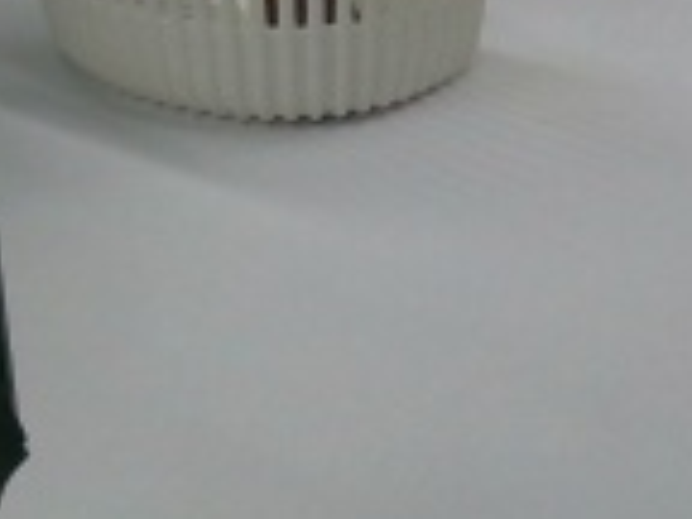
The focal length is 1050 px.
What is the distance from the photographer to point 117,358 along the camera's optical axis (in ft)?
0.71

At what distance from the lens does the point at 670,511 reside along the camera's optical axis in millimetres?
182

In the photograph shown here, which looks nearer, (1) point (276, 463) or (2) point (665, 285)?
(1) point (276, 463)

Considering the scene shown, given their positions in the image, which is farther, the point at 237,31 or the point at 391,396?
the point at 237,31

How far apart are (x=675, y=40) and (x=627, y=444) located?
0.656 ft

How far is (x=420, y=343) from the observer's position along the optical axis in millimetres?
220

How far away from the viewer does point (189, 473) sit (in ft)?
0.63

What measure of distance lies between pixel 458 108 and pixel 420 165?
36mm

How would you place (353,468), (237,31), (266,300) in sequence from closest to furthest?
(353,468) → (266,300) → (237,31)

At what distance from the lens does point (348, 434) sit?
0.651 feet

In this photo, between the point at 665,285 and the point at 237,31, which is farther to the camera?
the point at 237,31

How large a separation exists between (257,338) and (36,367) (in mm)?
45

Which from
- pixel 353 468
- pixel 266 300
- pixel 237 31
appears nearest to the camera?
pixel 353 468

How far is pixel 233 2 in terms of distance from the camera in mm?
276

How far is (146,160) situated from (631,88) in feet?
0.49

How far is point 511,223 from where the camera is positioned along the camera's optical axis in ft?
0.85

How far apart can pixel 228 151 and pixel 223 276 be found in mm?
60

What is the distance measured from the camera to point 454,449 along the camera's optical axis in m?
0.20

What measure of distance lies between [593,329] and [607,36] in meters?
0.16

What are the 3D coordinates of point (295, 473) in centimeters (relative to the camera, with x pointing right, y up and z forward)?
(-0.9, -3.8, 19.1)

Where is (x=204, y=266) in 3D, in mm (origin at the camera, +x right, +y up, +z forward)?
(-33, -1, 244)

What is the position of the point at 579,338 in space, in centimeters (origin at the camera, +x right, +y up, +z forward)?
(4.9, -1.7, 22.0)

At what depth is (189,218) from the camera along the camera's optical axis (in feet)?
0.86
